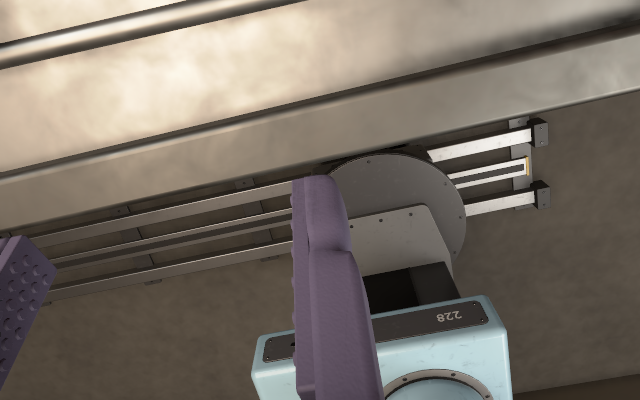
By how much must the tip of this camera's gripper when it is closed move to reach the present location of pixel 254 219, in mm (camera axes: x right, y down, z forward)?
(-200, 61, 1304)

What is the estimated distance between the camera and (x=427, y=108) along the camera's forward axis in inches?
16.34

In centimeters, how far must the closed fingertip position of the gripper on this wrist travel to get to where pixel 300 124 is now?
31.2

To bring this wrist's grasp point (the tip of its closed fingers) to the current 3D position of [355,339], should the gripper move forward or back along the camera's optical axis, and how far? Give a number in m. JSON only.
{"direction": "back", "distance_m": 0.042}

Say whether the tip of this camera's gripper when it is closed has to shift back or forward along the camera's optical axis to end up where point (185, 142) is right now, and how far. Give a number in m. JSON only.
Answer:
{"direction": "forward", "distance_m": 0.312}

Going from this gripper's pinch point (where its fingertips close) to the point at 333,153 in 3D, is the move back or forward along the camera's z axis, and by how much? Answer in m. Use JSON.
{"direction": "forward", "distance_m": 0.315}

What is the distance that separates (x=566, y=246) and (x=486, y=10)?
129.6 centimetres

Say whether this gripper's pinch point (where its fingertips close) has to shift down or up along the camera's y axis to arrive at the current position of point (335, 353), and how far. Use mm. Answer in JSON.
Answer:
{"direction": "down", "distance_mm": 25}

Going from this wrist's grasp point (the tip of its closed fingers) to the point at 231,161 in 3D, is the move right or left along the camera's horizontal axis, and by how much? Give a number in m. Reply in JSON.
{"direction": "left", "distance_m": 0.080}

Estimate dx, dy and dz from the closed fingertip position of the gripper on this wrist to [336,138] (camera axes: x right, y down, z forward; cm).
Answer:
(2.2, -5.9, 30.9)

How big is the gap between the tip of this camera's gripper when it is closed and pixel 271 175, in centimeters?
128.2

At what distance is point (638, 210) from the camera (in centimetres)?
142.6

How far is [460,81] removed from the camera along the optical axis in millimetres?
405

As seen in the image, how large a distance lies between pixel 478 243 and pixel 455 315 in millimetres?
969

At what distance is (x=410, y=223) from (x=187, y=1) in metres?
0.868

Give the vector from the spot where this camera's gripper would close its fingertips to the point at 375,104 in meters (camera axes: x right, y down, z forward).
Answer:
(0.057, -0.088, 0.295)

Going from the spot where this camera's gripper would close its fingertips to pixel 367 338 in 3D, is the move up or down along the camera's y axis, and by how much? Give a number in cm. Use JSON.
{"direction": "down", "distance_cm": 2.3}

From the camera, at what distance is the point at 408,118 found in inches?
16.49

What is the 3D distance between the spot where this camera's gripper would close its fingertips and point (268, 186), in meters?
1.253

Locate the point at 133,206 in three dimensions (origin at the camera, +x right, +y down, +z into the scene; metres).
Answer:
(-0.595, 0.021, 1.438)
